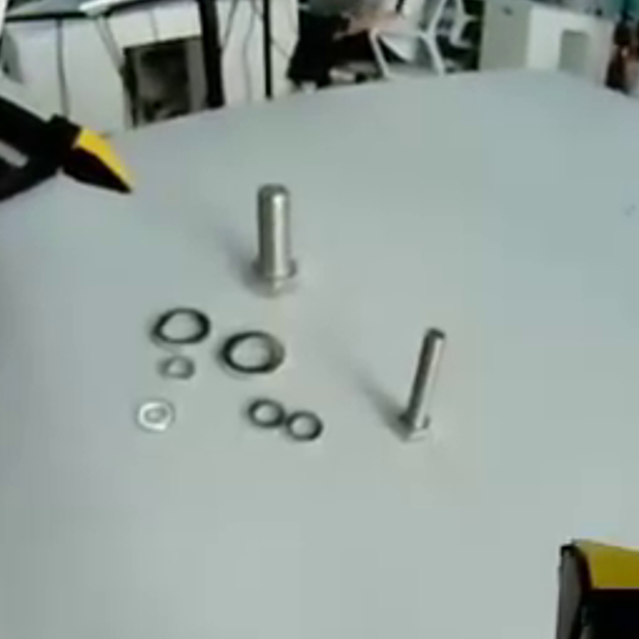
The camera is 0.20 metres above the tabletop.
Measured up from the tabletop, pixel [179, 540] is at 0.00 metres.
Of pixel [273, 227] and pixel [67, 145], pixel [67, 145] is higher.
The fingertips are 0.08 metres off the tabletop.
